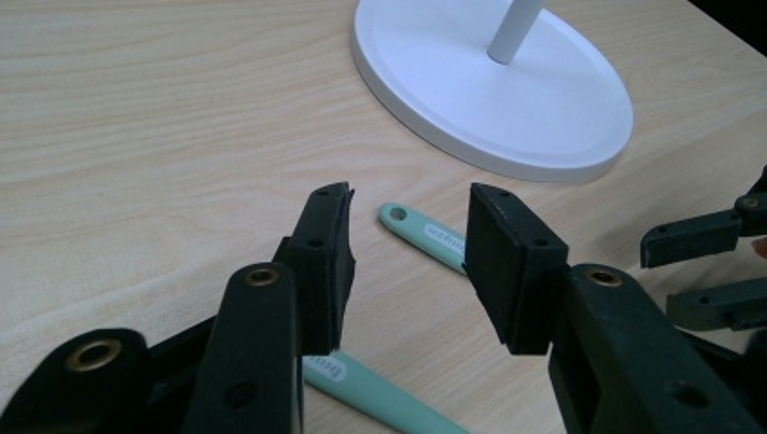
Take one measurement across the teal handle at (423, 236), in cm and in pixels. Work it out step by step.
True size: about 1.4 cm
Edges: (418, 246), (433, 221)
Apparent size = sqrt((433 - 418)^2 + (246 - 221)^2) = 29 px
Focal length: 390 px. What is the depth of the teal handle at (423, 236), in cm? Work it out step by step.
Depth = focal length * true size / apparent size = 390 * 1.4 / 29 = 18.8 cm
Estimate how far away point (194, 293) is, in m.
0.148
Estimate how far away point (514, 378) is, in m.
0.161
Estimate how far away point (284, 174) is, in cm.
18.9
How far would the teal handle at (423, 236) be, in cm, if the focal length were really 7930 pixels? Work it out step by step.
Depth = focal length * true size / apparent size = 7930 * 1.4 / 29 = 382.8 cm
